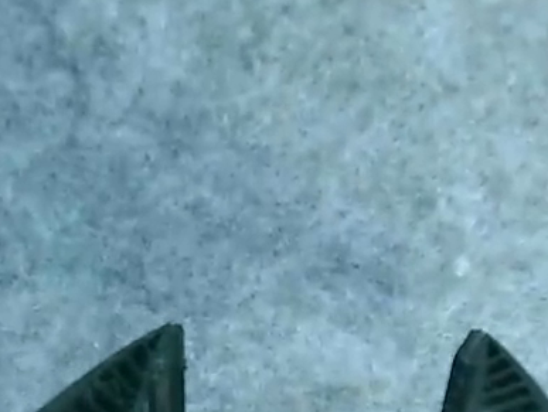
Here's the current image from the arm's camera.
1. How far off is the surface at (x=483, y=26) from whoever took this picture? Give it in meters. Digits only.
0.135
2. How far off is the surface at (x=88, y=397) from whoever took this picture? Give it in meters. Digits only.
0.100
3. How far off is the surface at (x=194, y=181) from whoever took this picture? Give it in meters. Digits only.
0.132
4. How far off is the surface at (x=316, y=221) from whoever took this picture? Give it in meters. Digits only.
0.134
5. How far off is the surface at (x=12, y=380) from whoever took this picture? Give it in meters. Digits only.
0.130
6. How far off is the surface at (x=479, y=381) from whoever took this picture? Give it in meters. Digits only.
0.105
